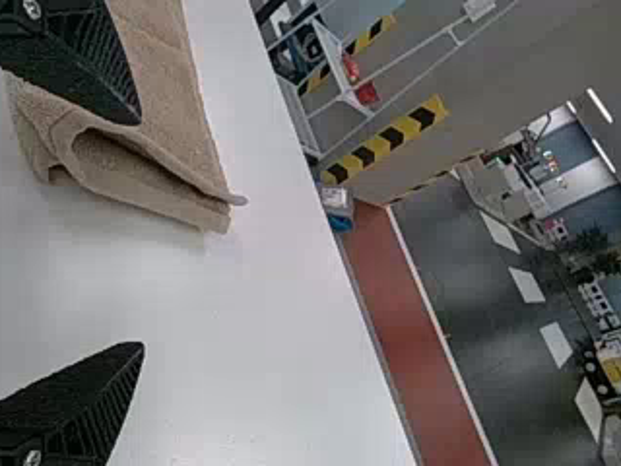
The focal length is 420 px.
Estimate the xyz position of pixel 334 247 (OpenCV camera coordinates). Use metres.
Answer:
(0.030, 0.018, 0.523)

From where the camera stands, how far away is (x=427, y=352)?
2.613 m

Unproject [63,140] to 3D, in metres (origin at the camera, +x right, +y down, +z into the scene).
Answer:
(-0.141, -0.053, 0.238)

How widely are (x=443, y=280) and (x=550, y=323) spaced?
14.748 ft

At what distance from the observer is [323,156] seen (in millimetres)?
2490

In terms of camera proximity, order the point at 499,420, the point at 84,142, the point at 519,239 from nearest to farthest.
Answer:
the point at 84,142 → the point at 499,420 → the point at 519,239

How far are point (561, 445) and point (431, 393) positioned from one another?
8.861 feet

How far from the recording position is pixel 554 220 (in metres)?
12.774

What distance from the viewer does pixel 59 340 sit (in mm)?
230

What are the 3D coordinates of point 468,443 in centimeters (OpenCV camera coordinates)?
(92.7, 123.6, 246.0)

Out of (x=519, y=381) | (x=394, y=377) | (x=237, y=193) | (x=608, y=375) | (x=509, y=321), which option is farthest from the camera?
(x=608, y=375)

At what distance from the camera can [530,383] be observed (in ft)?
13.797

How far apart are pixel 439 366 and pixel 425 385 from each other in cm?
33.1

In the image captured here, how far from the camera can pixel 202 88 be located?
468 millimetres

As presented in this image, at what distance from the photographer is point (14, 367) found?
209mm

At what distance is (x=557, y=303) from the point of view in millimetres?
8534

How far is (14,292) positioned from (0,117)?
12.0 centimetres

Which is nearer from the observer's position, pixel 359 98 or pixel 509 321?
pixel 359 98

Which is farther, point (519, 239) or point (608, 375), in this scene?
point (519, 239)

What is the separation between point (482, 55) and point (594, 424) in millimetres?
6106

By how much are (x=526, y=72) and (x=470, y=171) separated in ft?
15.510

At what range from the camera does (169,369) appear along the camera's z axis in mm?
274

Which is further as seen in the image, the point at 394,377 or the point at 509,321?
the point at 509,321
